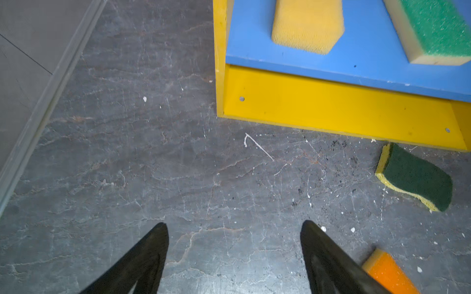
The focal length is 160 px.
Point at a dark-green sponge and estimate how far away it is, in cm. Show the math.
Location: (409, 175)
Edges: (406, 193), (424, 160)
Size in pixels = sqrt((424 - 406)^2 + (193 - 160)^2) = 38 px
Physical size ≈ 6.9 cm
Distance = focal length * physical size / size in pixels = 160 * 6.9 / 38 = 29.1 cm
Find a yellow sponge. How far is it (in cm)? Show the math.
Location: (308, 23)
Edges: (273, 27), (344, 27)
Size in pixels = 344 - 273 = 71 px
Physical size ≈ 7.3 cm
Distance = focal length * physical size / size in pixels = 160 * 7.3 / 71 = 16.5 cm
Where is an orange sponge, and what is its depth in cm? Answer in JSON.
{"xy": [381, 267], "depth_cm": 23.9}
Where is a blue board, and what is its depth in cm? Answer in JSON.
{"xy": [368, 47], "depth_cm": 20.2}
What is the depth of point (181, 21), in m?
0.384
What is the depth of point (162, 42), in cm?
36.0
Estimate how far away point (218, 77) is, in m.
0.211
